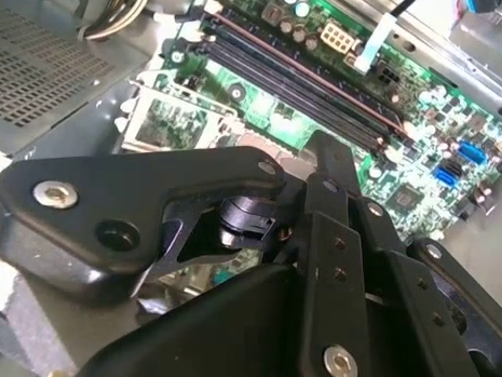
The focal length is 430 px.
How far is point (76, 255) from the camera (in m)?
0.06
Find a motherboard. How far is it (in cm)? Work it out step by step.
Position in the image: (266, 76)
Edge pixels: (175, 40), (493, 207)
Size in pixels = √((493 - 175)² + (207 - 40)²) = 359 px
True size ≈ 24.4 cm
Depth = focal length · true size / size in pixels = 430 · 24.4 / 359 = 29.2 cm
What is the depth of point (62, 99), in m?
0.20
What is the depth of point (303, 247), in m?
0.09
